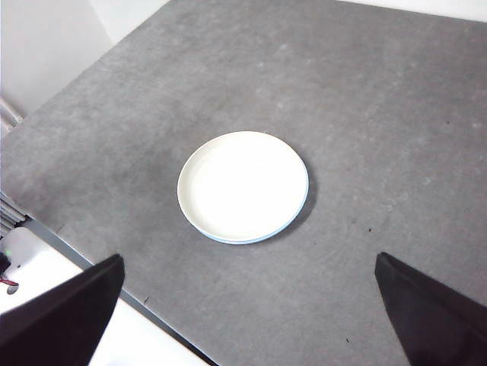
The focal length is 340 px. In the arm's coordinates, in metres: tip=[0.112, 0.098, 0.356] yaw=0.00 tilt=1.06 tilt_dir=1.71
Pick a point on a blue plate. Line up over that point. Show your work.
Blue plate: at (293, 215)
Where the gripper would land: below the picture
Error right in the picture ≈ -0.008 m
Error up in the picture ≈ 0.219 m
Picture right, in the arm's axes = (cos(yaw), sin(yaw)) = (cos(0.00), sin(0.00)) = (1.000, 0.000)
Picture up, in the arm's axes = (-sin(yaw), cos(yaw)) = (0.000, 1.000)
Move = error right × picture right + error up × picture up = -0.008 × (1.000, 0.000) + 0.219 × (0.000, 1.000) = (-0.008, 0.219) m
Goal = tip + move = (0.112, 0.098) + (-0.008, 0.219) = (0.104, 0.317) m
Distance to move = √((-0.008)² + 0.219²) = 0.219 m
Already lined up (within 0.02 m)? 0.219 ≥ 0.02, so no
